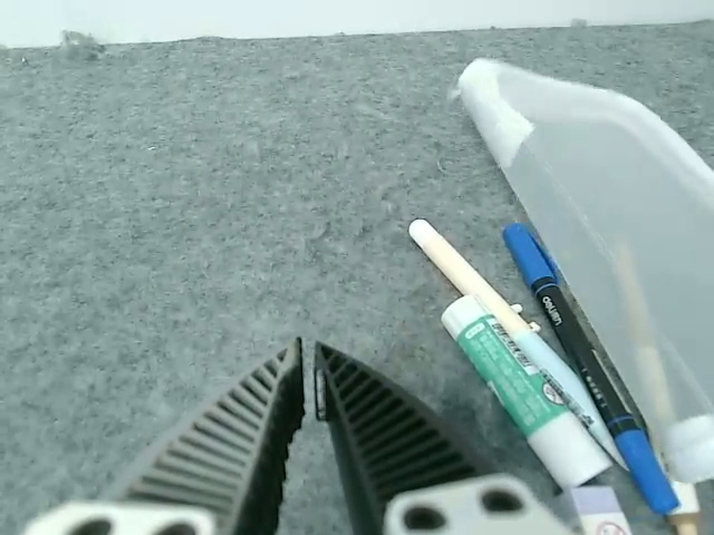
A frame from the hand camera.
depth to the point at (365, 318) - 245 millimeters
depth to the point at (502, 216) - 286 millimeters
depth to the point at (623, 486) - 187 millimeters
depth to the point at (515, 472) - 196 millimeters
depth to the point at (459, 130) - 332 millimeters
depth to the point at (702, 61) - 386 millimeters
